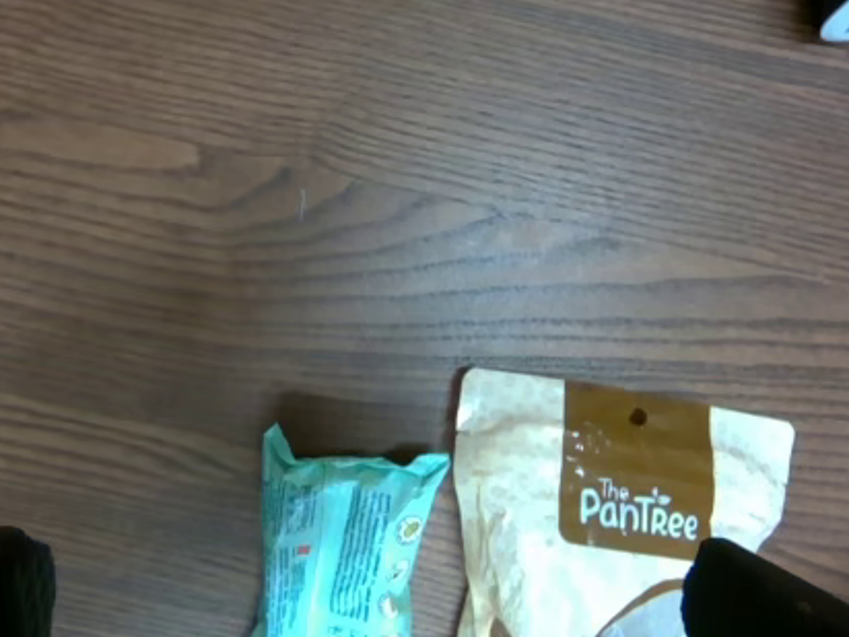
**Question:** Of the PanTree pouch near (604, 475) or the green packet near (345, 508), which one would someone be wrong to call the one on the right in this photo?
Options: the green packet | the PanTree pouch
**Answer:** the green packet

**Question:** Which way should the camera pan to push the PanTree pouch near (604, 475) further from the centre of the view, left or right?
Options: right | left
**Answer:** left

